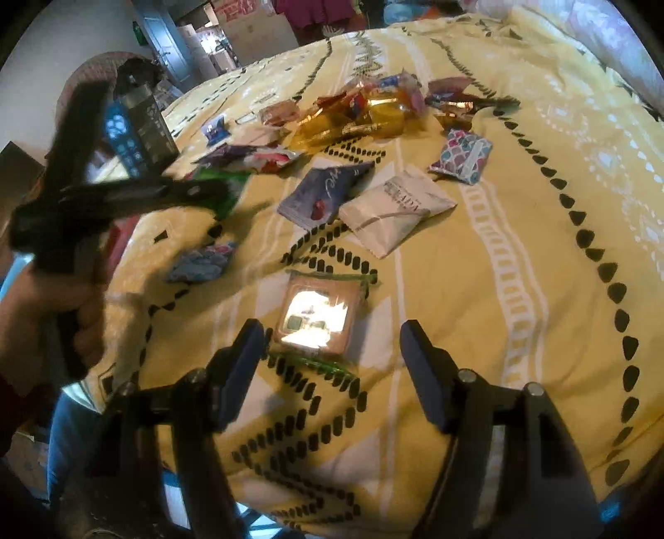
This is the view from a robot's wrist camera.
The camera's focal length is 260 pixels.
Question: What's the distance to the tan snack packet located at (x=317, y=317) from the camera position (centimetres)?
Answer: approx. 13 cm

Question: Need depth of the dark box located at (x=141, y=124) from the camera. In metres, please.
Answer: approx. 0.31 m

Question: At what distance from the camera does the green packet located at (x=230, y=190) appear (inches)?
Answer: approx. 8 in

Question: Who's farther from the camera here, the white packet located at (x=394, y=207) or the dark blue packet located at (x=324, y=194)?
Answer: the dark blue packet

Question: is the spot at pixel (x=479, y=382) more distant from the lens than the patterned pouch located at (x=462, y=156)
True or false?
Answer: false

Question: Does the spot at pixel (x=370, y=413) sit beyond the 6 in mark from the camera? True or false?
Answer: false

